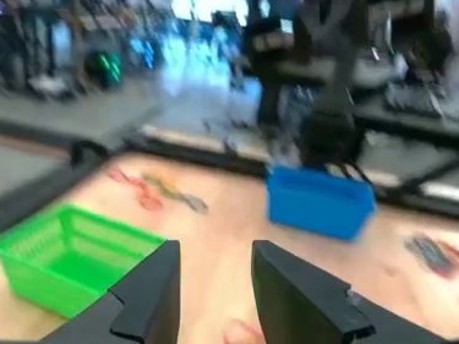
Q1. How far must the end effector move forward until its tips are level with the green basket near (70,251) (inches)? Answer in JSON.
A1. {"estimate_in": 12}

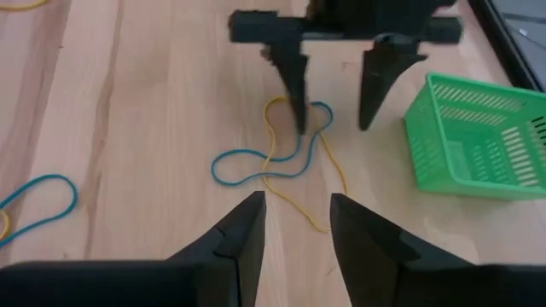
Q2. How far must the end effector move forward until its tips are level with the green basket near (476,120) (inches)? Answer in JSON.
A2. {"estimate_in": 8}

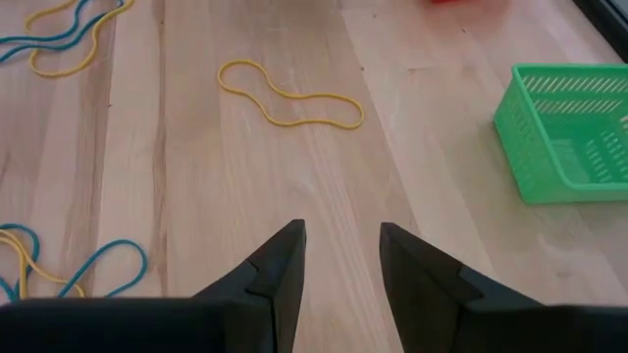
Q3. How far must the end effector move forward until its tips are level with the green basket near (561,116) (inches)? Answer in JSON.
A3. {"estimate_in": 8}

